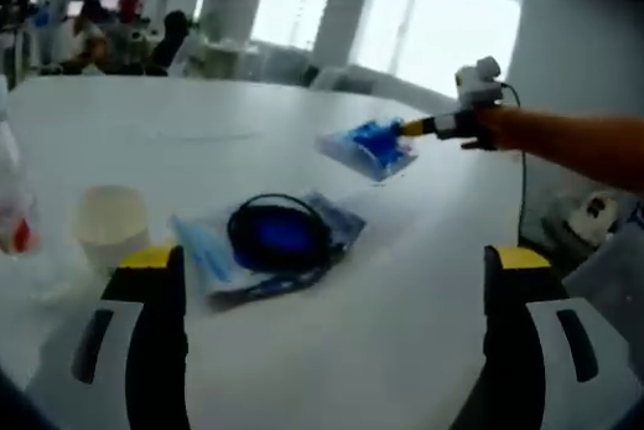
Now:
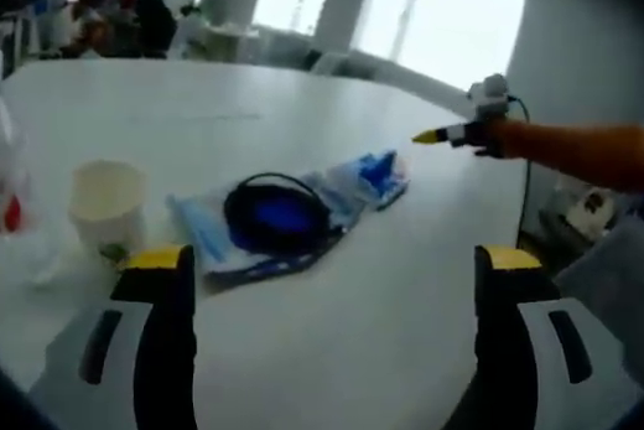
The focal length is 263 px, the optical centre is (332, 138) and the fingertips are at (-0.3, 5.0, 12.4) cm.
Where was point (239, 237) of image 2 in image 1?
[243, 257]
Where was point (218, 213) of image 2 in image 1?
[222, 234]
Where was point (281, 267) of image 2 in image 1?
[285, 285]
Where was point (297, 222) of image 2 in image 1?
[299, 241]
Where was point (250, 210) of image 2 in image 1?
[253, 230]
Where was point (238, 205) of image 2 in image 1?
[241, 225]
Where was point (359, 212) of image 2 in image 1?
[360, 230]
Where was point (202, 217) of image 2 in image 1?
[206, 238]
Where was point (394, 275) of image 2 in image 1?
[395, 291]
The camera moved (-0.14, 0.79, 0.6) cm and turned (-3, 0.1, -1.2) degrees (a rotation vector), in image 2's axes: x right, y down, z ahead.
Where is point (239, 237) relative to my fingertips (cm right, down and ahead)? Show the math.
Match in image 1: (243, 257)
Lens distortion: too large to triangulate
Estimated depth ≈ 23.1 cm
Right of the camera ≈ -9.0 cm
Down from the camera ≈ 9.6 cm
Offset = (right, down, depth) - fingertips = (-9.0, 9.6, 23.1) - (-0.3, 5.0, 12.4) = (-8.7, 4.6, 10.7) cm
If I closed now, would that point be between the fingertips? no
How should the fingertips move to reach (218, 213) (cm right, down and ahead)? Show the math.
Match in image 1: (222, 234)
Lens distortion: too large to triangulate
Estimated depth ≈ 25.0 cm
Right of the camera ≈ -12.0 cm
Down from the camera ≈ 7.9 cm
Offset = (right, down, depth) - fingertips = (-12.0, 7.9, 25.0) - (-0.3, 5.0, 12.4) = (-11.7, 2.9, 12.6) cm
If I closed now, would that point be between the fingertips? no
